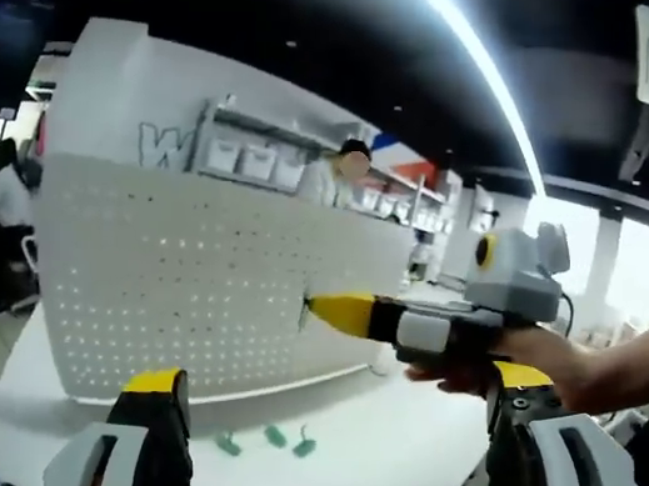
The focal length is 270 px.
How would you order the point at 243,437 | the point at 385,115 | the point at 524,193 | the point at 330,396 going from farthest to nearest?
the point at 524,193 > the point at 385,115 > the point at 330,396 > the point at 243,437

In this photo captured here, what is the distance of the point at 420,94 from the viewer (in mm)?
2675

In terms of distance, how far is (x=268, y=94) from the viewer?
2677 mm

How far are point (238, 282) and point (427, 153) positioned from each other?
15.211 ft

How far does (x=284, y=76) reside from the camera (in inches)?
106.53

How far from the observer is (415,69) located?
2.244 metres

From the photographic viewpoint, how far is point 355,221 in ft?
1.621

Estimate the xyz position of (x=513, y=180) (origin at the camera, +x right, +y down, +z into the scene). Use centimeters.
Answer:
(371.5, -126.0, 419.6)

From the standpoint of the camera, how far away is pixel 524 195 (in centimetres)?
435.2

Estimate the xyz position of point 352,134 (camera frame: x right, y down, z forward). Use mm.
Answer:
(306, -1246, 2863)

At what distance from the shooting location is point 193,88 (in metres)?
2.183

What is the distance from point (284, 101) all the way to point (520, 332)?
3.250 meters

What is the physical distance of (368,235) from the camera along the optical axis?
52.4cm

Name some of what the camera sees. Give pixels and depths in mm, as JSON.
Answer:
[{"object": "white pegboard", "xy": [181, 279], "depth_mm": 323}, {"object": "tabletop", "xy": [343, 466], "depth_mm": 304}]

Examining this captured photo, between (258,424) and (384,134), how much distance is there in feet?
13.374

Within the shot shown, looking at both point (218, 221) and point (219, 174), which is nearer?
point (218, 221)

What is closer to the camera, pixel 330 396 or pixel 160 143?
pixel 330 396

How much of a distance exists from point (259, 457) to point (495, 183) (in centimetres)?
582.0
